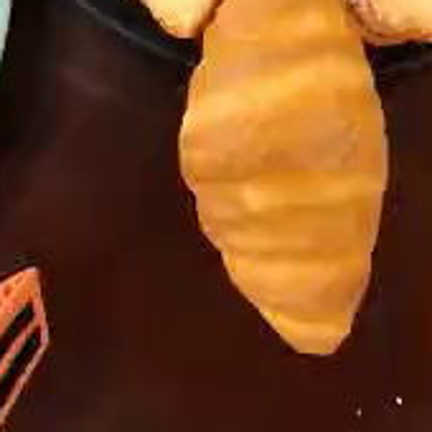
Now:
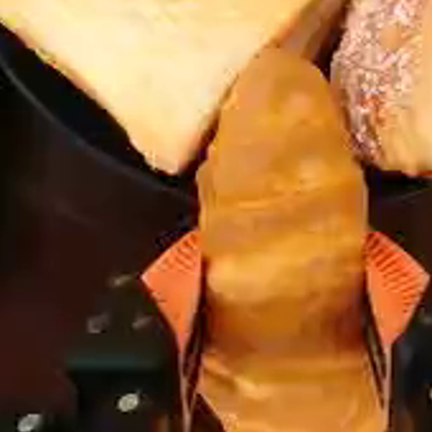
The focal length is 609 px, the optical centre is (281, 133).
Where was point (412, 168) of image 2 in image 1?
[398, 21]
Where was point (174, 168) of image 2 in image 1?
[184, 32]
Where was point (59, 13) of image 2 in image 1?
out of view
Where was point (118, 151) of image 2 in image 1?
[136, 22]
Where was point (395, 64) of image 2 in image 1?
out of view
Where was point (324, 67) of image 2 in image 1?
out of view
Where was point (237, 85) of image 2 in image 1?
out of view
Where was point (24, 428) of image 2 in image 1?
on the gripper
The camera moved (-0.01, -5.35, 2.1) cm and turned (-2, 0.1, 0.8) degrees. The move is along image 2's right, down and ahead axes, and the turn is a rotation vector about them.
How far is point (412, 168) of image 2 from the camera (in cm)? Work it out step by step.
Same point in image 1: (398, 21)
Lens distortion: small
With the camera's turn undone = (398, 21) rotated by (2, -0.1, -0.8) degrees = (396, -3)
Shift in y = -3 - 168 = -171 px
Pixels from centre = -3 - 133 = -136 px
Depth = (focal length × move down - pixels from centre × move ahead) / shift = (609 × (-5.35) - (-136) × 2.1) / (-171) = (-3258.15 - (-285.6)) / (-171) = -2972.55 / (-171) = 17.4 cm
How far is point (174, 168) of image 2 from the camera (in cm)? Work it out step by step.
Same point in image 1: (184, 32)
Lens distortion: small
With the camera's turn undone = (184, 32) rotated by (2, -0.1, -0.8) degrees = (181, 11)
Shift in y = 11 - 168 = -157 px
Pixels from centre = 11 - 133 = -122 px
Depth = (focal length × move down - pixels from centre × move ahead) / shift = (609 × (-5.35) - (-122) × 2.1) / (-157) = (-3258.15 - (-256.2)) / (-157) = -3001.95 / (-157) = 19.1 cm
